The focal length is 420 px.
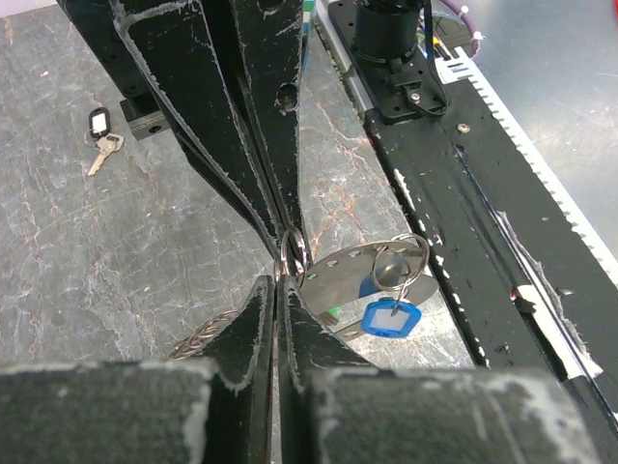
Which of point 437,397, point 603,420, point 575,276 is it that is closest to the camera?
point 437,397

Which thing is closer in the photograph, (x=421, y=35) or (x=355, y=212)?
(x=355, y=212)

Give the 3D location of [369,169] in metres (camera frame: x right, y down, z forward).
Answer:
(0.054, -0.057, 0.386)

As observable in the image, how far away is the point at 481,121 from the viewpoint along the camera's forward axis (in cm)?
40.5

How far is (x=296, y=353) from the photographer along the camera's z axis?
83 mm

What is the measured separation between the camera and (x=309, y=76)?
45.0 cm

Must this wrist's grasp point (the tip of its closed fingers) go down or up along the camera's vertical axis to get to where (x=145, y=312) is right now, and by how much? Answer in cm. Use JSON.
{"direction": "down", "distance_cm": 4.5}

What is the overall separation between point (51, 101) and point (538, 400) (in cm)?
54.7

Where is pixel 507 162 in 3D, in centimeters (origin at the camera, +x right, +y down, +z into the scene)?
(17.4, -6.1, 38.0)

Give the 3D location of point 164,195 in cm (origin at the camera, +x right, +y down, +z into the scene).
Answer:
(-13.5, -3.4, 38.2)

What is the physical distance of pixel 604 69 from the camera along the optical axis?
0.431 metres

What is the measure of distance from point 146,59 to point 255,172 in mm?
52

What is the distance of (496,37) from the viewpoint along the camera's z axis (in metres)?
0.463

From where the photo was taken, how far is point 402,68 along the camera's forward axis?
16.98 inches

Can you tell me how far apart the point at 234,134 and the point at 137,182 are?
0.956 feet

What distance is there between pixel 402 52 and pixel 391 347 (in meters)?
0.293

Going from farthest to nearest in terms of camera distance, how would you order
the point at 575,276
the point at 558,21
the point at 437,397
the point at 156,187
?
the point at 558,21 → the point at 156,187 → the point at 575,276 → the point at 437,397

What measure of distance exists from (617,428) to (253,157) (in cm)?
29.3

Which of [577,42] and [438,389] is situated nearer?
[438,389]

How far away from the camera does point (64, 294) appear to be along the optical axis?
337 mm

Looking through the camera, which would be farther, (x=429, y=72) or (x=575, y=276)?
(x=429, y=72)

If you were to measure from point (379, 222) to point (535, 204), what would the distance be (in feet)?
0.424

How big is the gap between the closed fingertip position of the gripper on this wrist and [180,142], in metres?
0.080

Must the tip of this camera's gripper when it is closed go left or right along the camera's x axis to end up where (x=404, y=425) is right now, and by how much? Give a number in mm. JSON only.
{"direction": "right", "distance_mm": 19}

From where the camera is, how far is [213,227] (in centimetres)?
36.2

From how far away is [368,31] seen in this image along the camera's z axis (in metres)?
0.415

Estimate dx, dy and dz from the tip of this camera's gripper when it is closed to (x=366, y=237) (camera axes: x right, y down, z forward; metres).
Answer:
(0.059, -0.015, 0.203)
